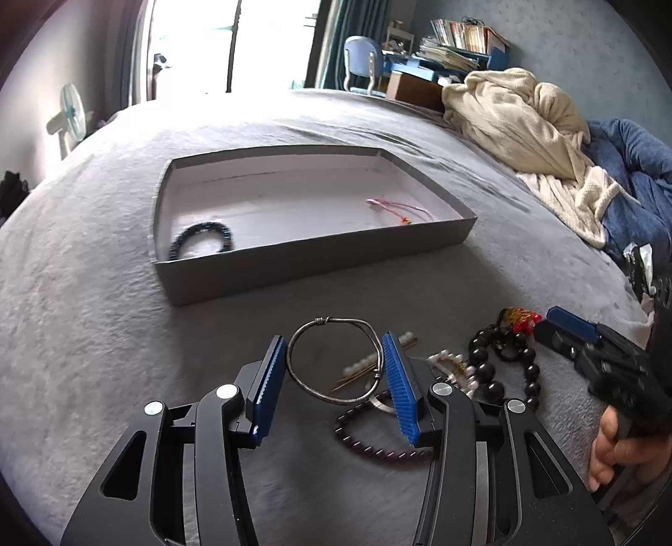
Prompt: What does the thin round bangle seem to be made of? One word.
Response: Metal

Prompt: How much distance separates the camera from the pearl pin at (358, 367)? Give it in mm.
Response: 140 millimetres.

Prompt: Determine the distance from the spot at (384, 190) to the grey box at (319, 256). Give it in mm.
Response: 191 millimetres.

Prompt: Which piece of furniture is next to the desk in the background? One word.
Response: Chair

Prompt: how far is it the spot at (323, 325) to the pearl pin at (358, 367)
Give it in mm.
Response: 34 millimetres.

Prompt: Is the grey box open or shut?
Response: The grey box is open.

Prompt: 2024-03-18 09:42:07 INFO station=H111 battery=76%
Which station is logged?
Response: The logged station is H111.

